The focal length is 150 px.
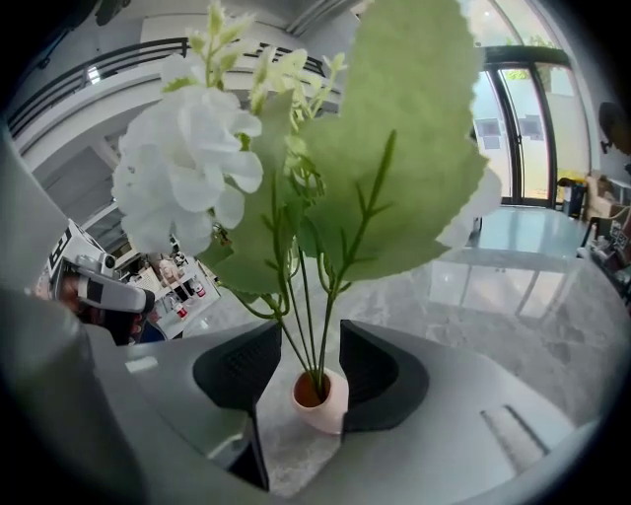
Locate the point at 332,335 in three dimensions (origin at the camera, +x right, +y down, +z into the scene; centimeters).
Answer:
(3.6, 16.0, 25.0)

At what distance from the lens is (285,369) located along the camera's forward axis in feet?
0.701

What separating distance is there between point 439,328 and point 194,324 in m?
0.655

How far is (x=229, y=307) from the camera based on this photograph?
17.04 inches

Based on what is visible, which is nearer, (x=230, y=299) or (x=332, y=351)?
(x=332, y=351)

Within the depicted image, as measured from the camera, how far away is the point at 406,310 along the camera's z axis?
9.42 inches

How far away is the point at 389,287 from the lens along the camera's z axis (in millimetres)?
306

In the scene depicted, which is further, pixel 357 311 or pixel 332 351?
pixel 357 311

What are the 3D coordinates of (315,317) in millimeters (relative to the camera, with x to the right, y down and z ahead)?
(6, 148, 305)

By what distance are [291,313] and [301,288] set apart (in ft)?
0.294

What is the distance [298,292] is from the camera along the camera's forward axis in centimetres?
40.3

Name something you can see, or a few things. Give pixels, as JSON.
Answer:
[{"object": "white bloom", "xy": [187, 163]}, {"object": "thin green stems", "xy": [310, 320]}, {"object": "big leaf", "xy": [400, 148]}]

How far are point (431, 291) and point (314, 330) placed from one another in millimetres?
249

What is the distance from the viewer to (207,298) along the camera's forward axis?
1303mm

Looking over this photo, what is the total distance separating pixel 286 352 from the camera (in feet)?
0.802

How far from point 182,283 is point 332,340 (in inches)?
56.37

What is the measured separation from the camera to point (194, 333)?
1.152 feet

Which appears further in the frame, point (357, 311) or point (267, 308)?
point (267, 308)
